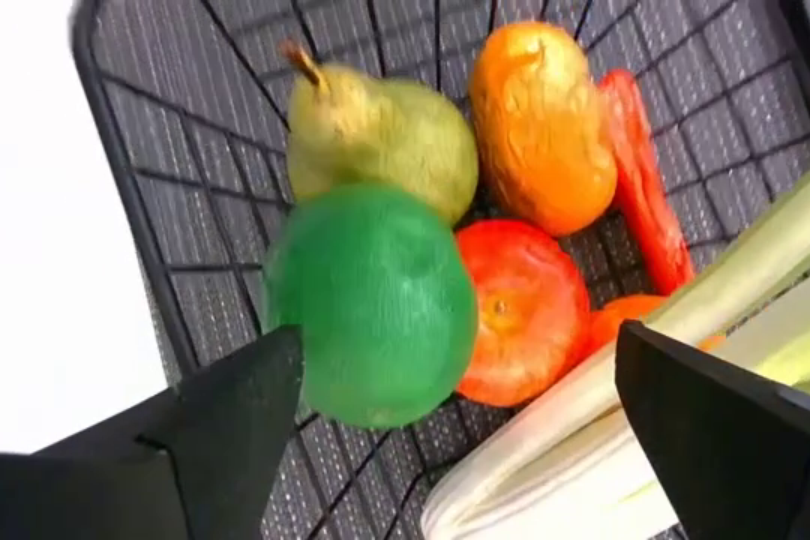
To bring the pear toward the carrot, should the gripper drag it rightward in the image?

yes

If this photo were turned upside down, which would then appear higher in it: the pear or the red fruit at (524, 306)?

the red fruit

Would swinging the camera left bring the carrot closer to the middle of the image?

no

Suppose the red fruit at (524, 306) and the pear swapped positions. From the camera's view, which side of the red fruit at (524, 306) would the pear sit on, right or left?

right

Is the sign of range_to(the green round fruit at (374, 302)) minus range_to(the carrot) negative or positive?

negative

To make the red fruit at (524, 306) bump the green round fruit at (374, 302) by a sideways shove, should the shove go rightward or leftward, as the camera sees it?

leftward

